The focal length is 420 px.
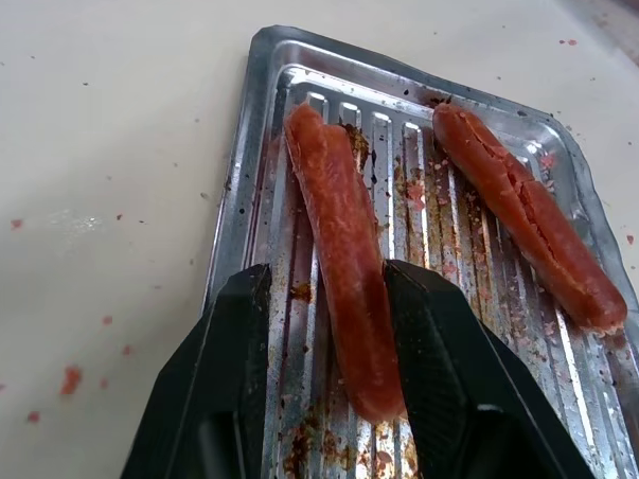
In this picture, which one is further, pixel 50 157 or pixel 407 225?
pixel 407 225

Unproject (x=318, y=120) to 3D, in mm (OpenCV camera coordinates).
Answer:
(0, -36, 127)

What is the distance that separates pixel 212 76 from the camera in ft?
0.484

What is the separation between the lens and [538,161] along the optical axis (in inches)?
7.23

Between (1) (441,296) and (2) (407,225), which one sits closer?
(1) (441,296)

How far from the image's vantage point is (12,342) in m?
0.095

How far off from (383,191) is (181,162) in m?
0.066

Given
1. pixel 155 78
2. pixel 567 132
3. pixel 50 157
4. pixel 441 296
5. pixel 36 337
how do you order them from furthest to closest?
pixel 567 132
pixel 155 78
pixel 50 157
pixel 36 337
pixel 441 296

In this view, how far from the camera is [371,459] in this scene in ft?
0.336

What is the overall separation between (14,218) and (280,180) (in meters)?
0.073

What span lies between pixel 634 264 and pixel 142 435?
0.200 m

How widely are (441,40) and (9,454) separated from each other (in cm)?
22.6

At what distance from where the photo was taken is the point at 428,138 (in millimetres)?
160

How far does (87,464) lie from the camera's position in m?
0.089

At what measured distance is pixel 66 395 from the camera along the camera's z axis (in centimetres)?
9.3

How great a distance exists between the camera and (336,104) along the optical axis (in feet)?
0.496

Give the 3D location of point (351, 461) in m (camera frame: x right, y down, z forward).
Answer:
(0.008, 0.054, 0.101)

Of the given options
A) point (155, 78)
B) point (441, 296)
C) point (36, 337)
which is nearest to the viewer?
point (441, 296)

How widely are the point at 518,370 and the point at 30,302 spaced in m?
0.107

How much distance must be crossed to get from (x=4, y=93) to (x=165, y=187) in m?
0.055

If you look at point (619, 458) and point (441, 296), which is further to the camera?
point (619, 458)

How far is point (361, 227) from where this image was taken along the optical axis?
4.48 inches

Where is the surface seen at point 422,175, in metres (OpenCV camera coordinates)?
(0.037, -0.023, 0.151)
